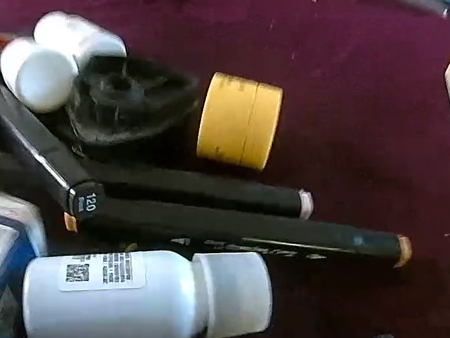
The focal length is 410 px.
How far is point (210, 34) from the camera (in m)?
0.275
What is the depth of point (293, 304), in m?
0.156
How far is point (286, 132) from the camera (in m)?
0.215
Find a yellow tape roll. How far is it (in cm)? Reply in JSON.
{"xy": [240, 114], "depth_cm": 16.8}
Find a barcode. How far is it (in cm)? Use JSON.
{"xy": [78, 273], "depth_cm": 12.4}
